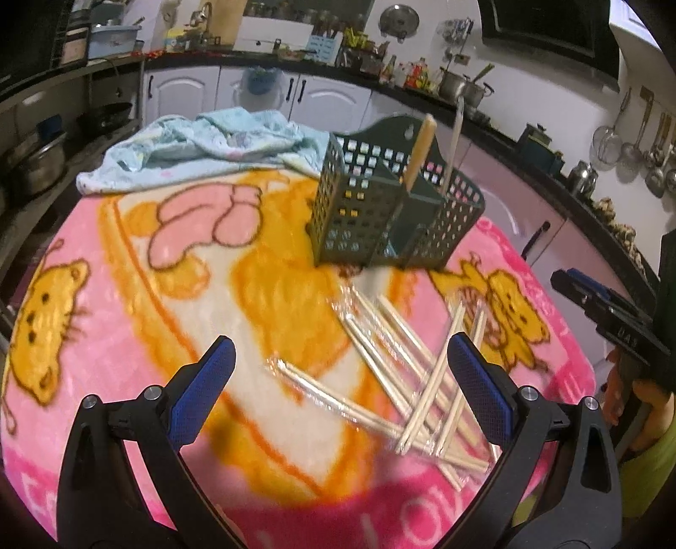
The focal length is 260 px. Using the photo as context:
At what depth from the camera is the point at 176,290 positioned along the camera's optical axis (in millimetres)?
200

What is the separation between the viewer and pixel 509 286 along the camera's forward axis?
35.7 centimetres

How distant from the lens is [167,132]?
341mm

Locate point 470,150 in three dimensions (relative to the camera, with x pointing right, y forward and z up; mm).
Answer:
(408, 666, 363)

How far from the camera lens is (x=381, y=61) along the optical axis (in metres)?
1.384

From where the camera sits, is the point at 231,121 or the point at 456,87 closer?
the point at 231,121

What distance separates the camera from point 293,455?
13.8 cm

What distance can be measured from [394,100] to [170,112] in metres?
1.133

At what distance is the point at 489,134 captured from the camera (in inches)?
22.33

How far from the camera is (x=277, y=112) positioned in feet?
1.484

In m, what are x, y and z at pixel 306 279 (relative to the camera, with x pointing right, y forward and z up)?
(-0.030, 0.254, -0.010)

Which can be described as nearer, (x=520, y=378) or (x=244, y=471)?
(x=244, y=471)

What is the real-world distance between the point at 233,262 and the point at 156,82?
1.350 m

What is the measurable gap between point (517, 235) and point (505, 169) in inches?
7.21

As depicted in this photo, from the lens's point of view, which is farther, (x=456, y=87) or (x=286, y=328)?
(x=456, y=87)

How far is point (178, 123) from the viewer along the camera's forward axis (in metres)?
0.435

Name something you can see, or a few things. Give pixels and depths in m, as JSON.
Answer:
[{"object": "crumpled light blue cloth", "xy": [203, 144], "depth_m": 0.348}, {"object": "dark green slotted utensil basket", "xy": [380, 210], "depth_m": 0.240}, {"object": "pink cartoon blanket", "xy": [126, 316], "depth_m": 0.165}]

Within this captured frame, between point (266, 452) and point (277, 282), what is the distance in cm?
15.2
